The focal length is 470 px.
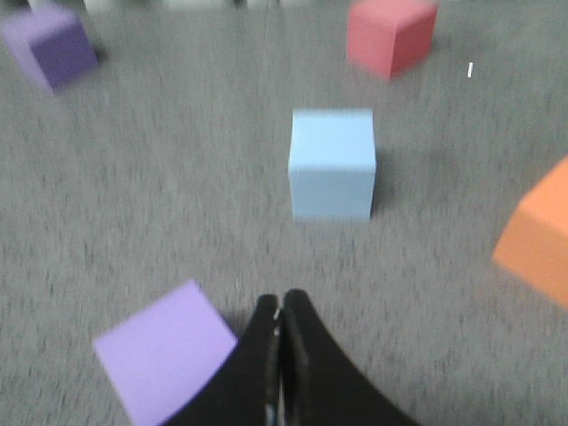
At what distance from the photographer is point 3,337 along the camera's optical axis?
1.046ft

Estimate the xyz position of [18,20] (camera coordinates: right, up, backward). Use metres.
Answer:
(-0.268, 0.194, -0.471)

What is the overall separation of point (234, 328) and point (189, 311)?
0.063 meters

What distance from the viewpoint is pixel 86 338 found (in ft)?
1.034

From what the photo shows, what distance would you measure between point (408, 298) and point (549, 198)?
107 mm

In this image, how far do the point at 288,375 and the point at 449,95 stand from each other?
0.412 meters

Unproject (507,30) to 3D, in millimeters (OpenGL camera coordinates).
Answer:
(243, 198, -510)

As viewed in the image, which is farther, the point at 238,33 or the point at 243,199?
the point at 238,33

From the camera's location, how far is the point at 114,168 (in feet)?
1.350

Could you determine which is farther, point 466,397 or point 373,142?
point 373,142

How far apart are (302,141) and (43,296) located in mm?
215

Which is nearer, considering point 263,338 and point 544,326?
point 263,338

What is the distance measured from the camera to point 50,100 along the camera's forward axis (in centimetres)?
47.9

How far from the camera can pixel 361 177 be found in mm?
327

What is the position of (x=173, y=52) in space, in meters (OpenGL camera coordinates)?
(-0.123, 0.179, -0.522)

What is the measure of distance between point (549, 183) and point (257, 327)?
0.884ft

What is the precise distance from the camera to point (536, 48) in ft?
1.598

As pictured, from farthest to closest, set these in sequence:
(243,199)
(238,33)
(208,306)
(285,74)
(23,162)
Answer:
(238,33) > (285,74) > (23,162) > (243,199) > (208,306)

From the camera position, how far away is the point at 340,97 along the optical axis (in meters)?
0.458

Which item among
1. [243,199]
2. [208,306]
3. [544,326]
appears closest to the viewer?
[208,306]

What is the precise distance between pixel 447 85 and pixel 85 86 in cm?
37.0

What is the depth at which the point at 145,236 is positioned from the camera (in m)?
0.364

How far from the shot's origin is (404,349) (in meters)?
0.299
